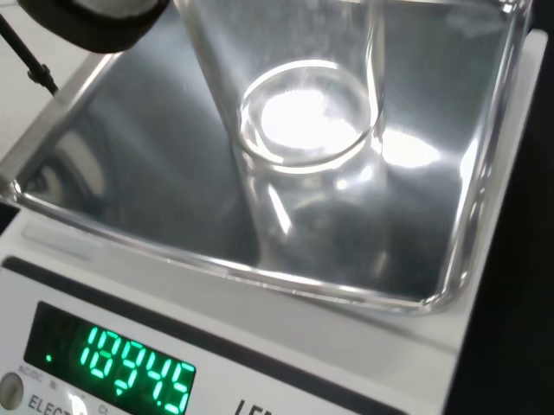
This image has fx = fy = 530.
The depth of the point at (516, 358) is 21 cm.
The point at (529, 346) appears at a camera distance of 21 cm.
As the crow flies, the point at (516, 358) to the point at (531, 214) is 7 cm.
